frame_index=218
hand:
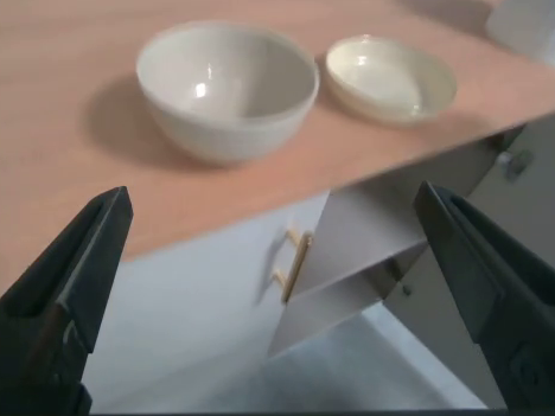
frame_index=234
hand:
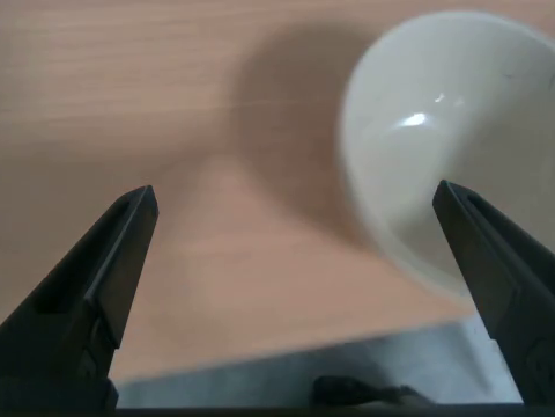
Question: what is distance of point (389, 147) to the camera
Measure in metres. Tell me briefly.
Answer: 0.253 m, roughly.

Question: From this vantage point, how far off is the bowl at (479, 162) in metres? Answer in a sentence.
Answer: It's 0.253 m away.

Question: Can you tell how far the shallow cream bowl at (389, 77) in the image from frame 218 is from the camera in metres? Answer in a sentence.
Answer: It's about 0.478 m away.

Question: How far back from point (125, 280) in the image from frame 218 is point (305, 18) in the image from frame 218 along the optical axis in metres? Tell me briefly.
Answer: Roughly 0.222 m farther from the camera.

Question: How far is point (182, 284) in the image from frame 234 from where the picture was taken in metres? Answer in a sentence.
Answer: Point (182, 284) in the image from frame 234 sits about 0.226 m away.

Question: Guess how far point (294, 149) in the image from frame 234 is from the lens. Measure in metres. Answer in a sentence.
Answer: The camera is 0.257 m from point (294, 149) in the image from frame 234.

